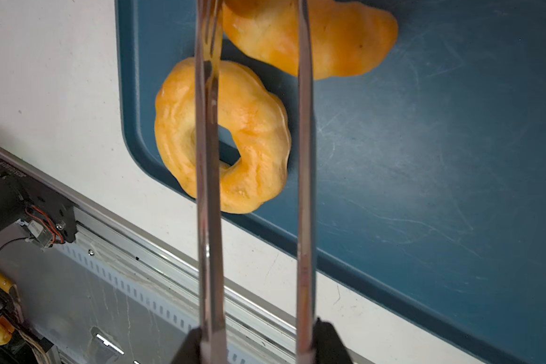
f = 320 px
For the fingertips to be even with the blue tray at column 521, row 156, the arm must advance 85 millimeters.
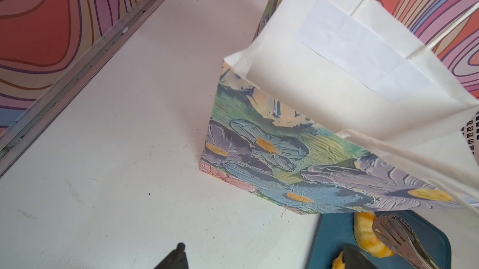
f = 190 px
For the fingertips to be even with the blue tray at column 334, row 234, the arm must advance 213 millimeters.
